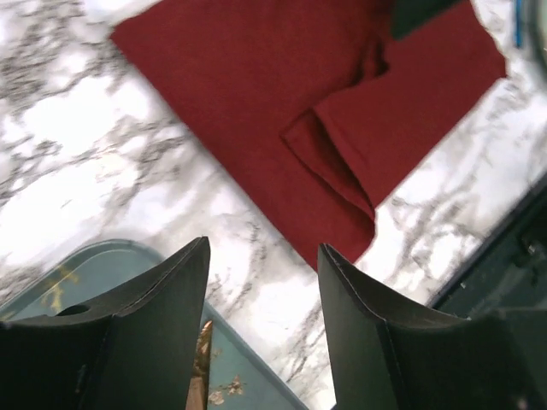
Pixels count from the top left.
<question>Estimate the real-world distance between the point at (x=136, y=143) and the point at (x=344, y=313). Tell me briefly.</question>
<answer>My estimate is 21.1 cm.</answer>
<question>The point at (x=189, y=171) to the point at (x=53, y=26), how far? Tell me briefly.</question>
<answer>Approximately 12.8 cm.</answer>
<question>I want to know how far the point at (x=203, y=108) is from the point at (x=185, y=240). Tell me briefly.</question>
<answer>Somewhere around 10.4 cm.</answer>
<question>Distance from camera: which is greater, the point at (x=344, y=313) or the point at (x=136, y=143)? Tell me briefly.</question>
<answer>That would be the point at (x=136, y=143).</answer>
